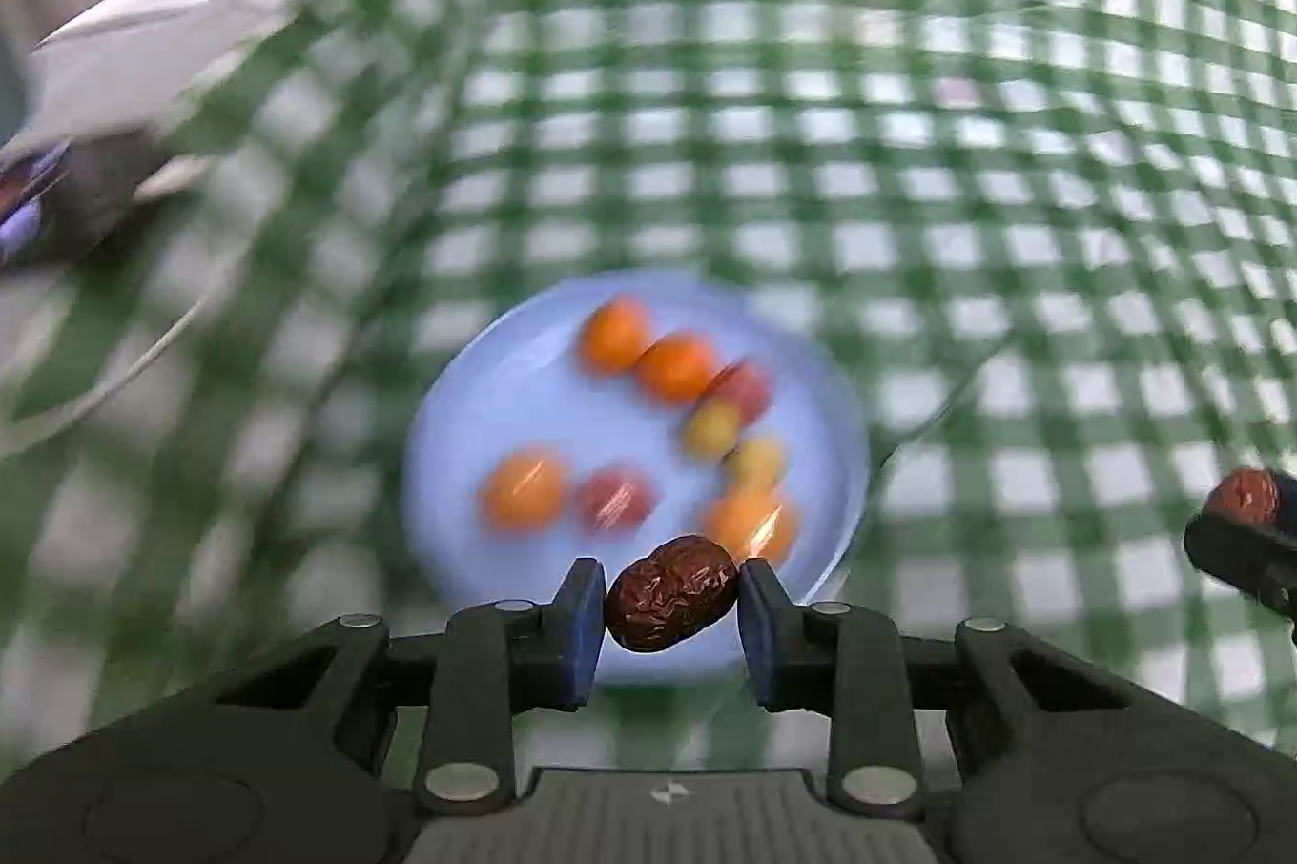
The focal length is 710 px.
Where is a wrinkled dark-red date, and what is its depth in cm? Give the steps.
Location: (670, 592)
Edge pixels: (646, 557), (696, 634)
Size in the image = √((696 − 646)² + (634 − 557)²) = 92 px
Physical size ≈ 1.9 cm
Distance = focal length × physical size ÷ size in the image = 710 × 1.9 ÷ 92 = 14.7 cm
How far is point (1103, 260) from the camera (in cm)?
41.6
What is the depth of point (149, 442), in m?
0.202
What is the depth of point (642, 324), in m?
0.344
